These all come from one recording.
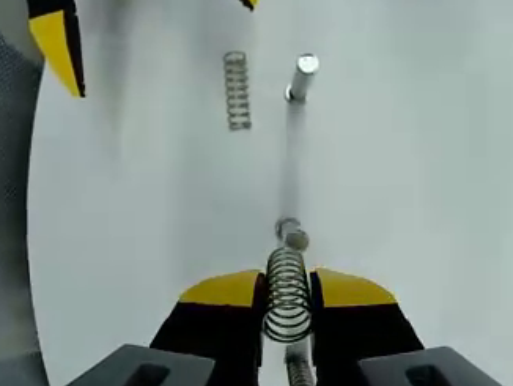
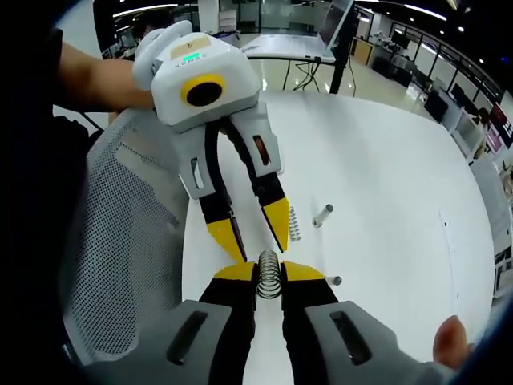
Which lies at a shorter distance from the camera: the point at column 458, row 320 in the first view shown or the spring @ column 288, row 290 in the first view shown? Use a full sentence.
Measured from the camera, the closer of the point at column 458, row 320 in the first view shown and the spring @ column 288, row 290 in the first view shown is the spring @ column 288, row 290 in the first view shown.
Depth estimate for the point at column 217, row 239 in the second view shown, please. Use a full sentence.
The distance from the camera to the point at column 217, row 239 in the second view shown is 134 millimeters.
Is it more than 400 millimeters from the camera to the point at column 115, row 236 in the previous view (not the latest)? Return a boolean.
False
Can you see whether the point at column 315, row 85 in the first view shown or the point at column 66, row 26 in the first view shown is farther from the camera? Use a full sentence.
Of the point at column 315, row 85 in the first view shown and the point at column 66, row 26 in the first view shown, the more distant from the viewpoint is the point at column 315, row 85 in the first view shown.
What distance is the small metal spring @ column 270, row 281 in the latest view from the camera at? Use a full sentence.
The camera's distance to the small metal spring @ column 270, row 281 in the latest view comes out to 106 millimeters.
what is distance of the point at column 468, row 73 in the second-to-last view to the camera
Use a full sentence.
The depth of the point at column 468, row 73 in the second-to-last view is 219 millimeters.
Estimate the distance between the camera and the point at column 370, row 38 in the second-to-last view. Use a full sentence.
The point at column 370, row 38 in the second-to-last view is at a depth of 220 millimeters.
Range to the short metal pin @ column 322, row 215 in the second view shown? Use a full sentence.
Looking through the camera, the short metal pin @ column 322, row 215 in the second view shown is about 215 millimeters away.
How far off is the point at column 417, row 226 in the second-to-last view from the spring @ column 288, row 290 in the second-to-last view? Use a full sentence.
The 3D distance between the spring @ column 288, row 290 in the second-to-last view and the point at column 417, row 226 in the second-to-last view comes to 136 millimeters.
